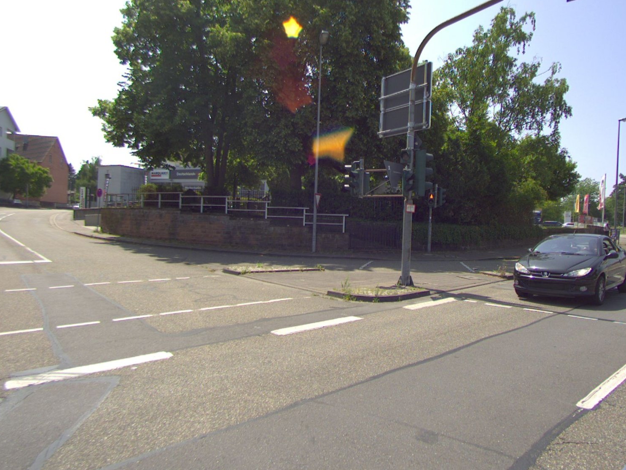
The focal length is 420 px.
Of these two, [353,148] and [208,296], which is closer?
[208,296]

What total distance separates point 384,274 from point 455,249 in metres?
11.2

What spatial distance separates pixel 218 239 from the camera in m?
22.0

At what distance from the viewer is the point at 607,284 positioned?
8223mm

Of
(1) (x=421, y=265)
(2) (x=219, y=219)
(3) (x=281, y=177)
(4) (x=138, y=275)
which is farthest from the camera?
(3) (x=281, y=177)

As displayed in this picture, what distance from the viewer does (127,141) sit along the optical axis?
28444 mm

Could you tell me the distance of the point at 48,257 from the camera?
14964 millimetres

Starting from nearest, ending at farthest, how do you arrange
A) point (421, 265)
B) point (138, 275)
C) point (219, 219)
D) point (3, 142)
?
point (138, 275), point (421, 265), point (219, 219), point (3, 142)

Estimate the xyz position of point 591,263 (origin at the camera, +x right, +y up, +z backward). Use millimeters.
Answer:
(5525, -538, -8113)

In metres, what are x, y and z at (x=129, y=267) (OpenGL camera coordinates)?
(-5.74, -0.97, -13.40)

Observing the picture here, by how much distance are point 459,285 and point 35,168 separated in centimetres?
7738

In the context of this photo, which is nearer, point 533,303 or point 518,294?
point 533,303

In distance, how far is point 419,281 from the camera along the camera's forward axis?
11.2 metres

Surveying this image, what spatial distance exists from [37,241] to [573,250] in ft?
74.9

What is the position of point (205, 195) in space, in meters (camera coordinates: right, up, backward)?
(-5.69, 2.01, -22.44)

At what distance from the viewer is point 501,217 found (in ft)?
83.2

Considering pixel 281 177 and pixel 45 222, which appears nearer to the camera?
pixel 45 222

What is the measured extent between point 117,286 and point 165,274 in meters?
2.26

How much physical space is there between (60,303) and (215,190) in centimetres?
2013

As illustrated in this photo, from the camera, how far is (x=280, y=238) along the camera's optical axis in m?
21.0

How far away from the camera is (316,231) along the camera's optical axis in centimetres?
2058

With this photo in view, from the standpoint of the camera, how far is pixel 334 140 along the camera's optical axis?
69.5 ft

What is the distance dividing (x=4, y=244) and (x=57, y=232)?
393 inches
